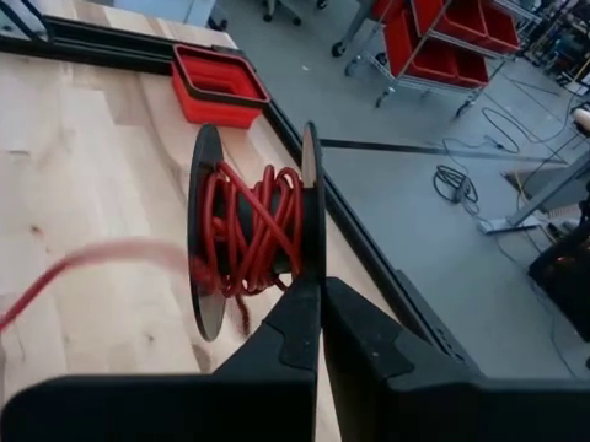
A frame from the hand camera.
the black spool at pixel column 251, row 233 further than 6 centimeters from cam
Yes
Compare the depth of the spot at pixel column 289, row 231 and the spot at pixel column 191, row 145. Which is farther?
spot at pixel column 191, row 145
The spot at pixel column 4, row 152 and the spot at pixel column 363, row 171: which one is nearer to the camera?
spot at pixel column 4, row 152
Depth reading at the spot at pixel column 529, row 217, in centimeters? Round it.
269
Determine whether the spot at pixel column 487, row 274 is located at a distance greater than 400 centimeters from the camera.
No
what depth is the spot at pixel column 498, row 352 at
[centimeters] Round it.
171
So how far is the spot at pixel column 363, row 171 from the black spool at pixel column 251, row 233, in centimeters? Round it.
217
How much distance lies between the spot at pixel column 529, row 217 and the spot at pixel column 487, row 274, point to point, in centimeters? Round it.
88
